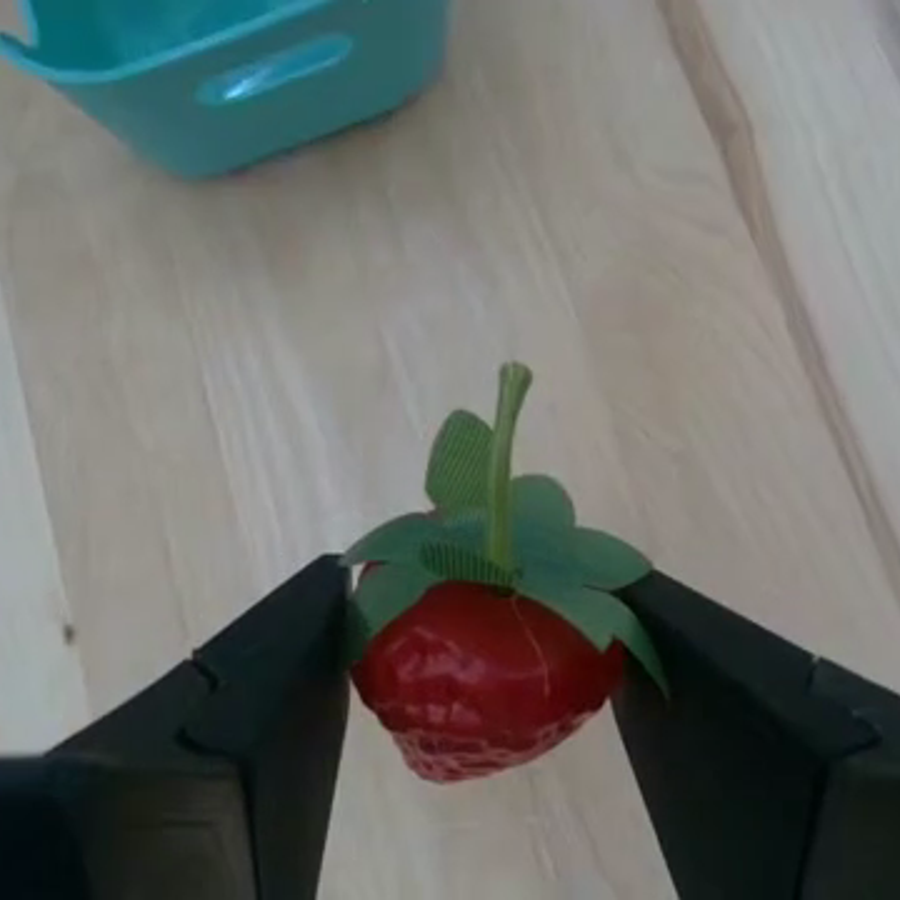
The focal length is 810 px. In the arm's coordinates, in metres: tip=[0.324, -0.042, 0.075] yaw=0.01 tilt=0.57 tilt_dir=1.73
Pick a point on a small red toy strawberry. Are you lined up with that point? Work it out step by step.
Small red toy strawberry: at (476, 688)
Spot straight below the gripper: (483, 598)
Offset right in the picture ≈ 0.000 m
Offset up in the picture ≈ -0.009 m
Picture right, in the arm's axes = (cos(yaw), sin(yaw)) = (cos(0.01), sin(0.01)) = (1.000, 0.010)
Picture up, in the arm's axes = (-sin(yaw), cos(yaw)) = (-0.010, 1.000)
Move = offset right · picture right + offset up · picture up = 0.000 · (1.000, 0.010) + (-0.009) · (-0.010, 1.000) = (0.000, -0.009) m
Goal = tip + move = (0.324, -0.042) + (0.000, -0.009) = (0.324, -0.051) m
Length of the move = √(0.000² + (-0.009)²) = 0.009 m
Lined up (within 0.02 m)? 0.009 < 0.02, so yes
